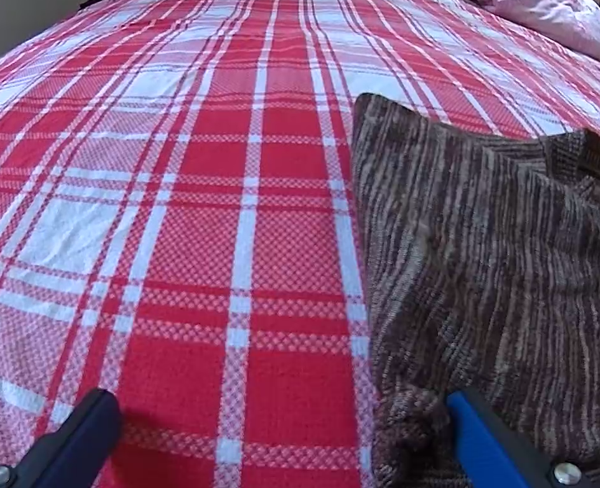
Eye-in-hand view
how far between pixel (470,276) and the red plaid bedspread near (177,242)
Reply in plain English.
Straight-line distance, pixel (470,276) to the red plaid bedspread near (177,242): 4.3 inches.
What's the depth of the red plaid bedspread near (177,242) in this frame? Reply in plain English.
In this image, the depth of the red plaid bedspread near (177,242) is roughly 5.8 inches.
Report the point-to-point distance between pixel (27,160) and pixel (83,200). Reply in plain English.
The straight-line distance between pixel (27,160) and pixel (83,200) is 2.7 inches.
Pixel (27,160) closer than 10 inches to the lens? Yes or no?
yes
